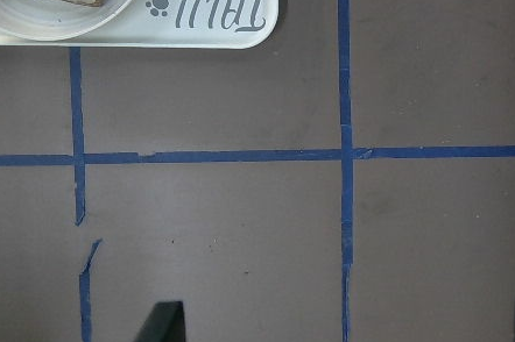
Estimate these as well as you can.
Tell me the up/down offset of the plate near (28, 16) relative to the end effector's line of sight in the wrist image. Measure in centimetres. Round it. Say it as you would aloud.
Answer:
Up: eleven centimetres
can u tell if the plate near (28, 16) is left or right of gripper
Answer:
Left
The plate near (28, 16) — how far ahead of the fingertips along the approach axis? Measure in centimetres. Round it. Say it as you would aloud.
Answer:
Thirty-four centimetres
